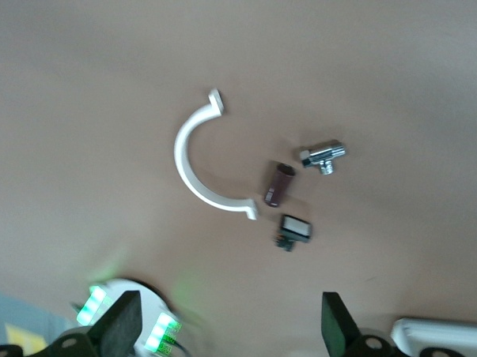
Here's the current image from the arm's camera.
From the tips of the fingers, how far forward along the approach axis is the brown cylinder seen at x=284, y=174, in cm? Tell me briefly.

Roughly 27.4 centimeters ahead of the tips.

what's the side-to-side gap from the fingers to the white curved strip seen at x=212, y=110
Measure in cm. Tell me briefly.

It comes to 4.1 centimeters to the left.

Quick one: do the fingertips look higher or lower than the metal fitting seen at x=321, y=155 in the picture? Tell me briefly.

In the picture, the fingertips appear lower than the metal fitting seen at x=321, y=155.

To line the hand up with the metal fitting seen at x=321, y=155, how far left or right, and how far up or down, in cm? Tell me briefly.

10.5 centimeters to the right and 9.0 centimeters up, roughly.

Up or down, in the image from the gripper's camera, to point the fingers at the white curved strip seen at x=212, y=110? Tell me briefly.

It has to go up to point at the white curved strip seen at x=212, y=110.

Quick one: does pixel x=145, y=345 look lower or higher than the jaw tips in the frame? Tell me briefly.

In the frame, pixel x=145, y=345 appears lower than the jaw tips.

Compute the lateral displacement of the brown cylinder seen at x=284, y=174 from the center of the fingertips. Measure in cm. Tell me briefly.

5.7 centimeters to the right.

